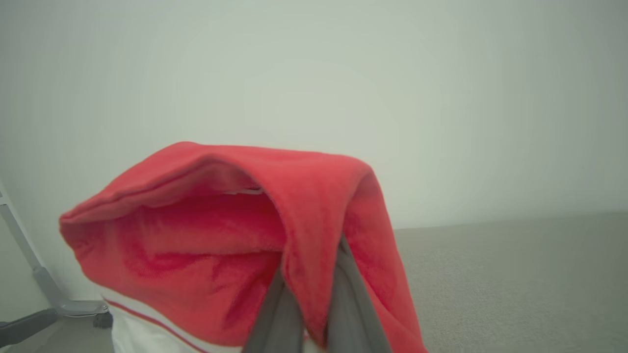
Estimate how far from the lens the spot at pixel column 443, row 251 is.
about 51.3 centimetres
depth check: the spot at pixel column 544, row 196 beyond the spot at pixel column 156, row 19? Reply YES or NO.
YES
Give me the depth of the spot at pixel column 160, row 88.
about 61.5 centimetres
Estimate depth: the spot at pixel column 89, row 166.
about 68.9 centimetres
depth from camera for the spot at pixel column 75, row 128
about 64.9 centimetres
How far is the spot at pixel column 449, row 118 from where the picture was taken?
about 63.0 centimetres
